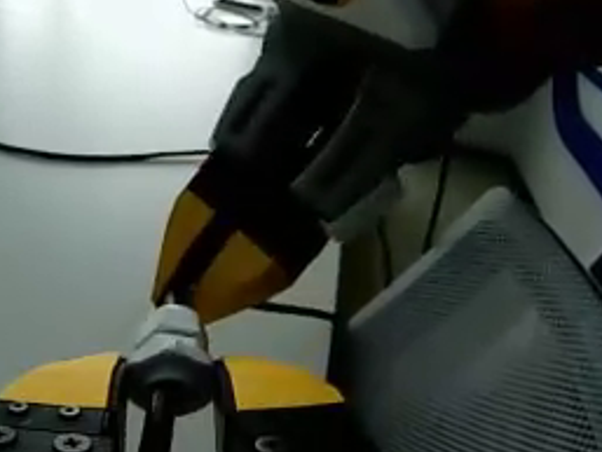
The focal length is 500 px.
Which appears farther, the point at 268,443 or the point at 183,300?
the point at 183,300

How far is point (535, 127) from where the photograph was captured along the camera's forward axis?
7.708ft

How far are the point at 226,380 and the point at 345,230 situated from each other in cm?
8.9

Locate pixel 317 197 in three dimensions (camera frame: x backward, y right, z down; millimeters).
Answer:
(-179, 6, -10)

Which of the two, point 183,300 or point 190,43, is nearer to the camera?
point 183,300

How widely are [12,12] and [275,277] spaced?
946mm

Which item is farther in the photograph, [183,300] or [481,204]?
[481,204]

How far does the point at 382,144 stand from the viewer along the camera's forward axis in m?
0.18

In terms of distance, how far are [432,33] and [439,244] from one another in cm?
20.2

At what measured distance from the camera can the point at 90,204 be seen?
42.0 centimetres

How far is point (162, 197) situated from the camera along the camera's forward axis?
18.11 inches

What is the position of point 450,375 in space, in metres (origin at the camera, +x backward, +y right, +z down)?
(-0.287, 0.095, 0.093)

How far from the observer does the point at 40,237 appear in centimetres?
37.0

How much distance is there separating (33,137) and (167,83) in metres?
0.25

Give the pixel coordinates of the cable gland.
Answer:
(169,364)

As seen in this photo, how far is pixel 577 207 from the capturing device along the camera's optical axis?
6.143ft

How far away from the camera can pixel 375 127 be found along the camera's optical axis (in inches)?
6.98

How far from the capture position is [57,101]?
0.56m
